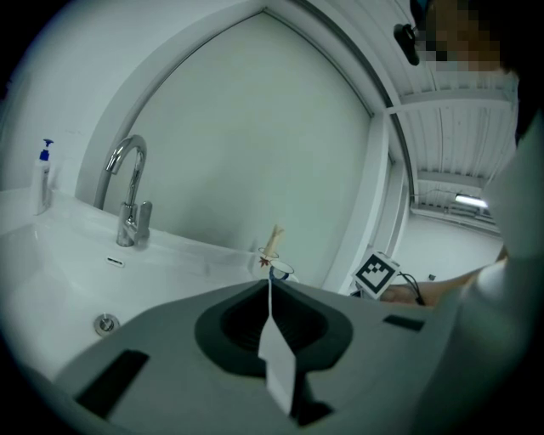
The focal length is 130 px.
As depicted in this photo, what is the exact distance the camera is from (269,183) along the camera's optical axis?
0.616 metres

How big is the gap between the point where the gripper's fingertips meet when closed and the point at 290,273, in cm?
25.1

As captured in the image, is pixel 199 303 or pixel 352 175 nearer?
pixel 199 303

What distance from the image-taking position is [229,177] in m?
0.520

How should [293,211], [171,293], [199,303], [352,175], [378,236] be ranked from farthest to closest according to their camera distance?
[378,236]
[352,175]
[293,211]
[171,293]
[199,303]

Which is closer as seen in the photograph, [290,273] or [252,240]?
[290,273]

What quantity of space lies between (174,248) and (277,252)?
1.709 ft

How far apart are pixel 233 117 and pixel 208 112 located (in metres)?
0.108

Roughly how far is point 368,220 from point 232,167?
1.127 meters

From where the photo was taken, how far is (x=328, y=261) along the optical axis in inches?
40.15

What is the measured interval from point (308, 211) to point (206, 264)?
62.8cm

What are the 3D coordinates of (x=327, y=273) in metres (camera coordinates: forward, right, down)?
(1.064, 0.509, 0.502)

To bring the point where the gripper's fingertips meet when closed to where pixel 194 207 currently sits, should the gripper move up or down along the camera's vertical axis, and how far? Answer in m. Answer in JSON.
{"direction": "up", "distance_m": 0.096}

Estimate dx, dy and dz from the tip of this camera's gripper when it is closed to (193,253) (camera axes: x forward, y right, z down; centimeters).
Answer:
(24.8, -25.3, 5.8)

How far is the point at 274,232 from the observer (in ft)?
1.593

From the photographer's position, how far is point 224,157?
491 mm

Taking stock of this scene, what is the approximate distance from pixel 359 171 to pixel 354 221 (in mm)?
483

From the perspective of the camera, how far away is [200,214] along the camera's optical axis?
487mm

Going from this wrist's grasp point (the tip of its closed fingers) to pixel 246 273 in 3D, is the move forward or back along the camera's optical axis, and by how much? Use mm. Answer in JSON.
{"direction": "forward", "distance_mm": 307}

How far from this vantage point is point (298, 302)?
0.070m

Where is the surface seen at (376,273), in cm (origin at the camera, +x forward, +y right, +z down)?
(17.2, 17.9, 9.5)

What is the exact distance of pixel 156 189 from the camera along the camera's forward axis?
38.5 centimetres

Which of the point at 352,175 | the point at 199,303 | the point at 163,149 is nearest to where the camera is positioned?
the point at 199,303

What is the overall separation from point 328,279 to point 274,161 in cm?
109.7

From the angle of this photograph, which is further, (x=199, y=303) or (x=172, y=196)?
(x=172, y=196)

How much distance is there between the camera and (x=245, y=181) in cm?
55.4

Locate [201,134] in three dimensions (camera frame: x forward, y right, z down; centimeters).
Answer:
(42.5, -28.1, -33.8)
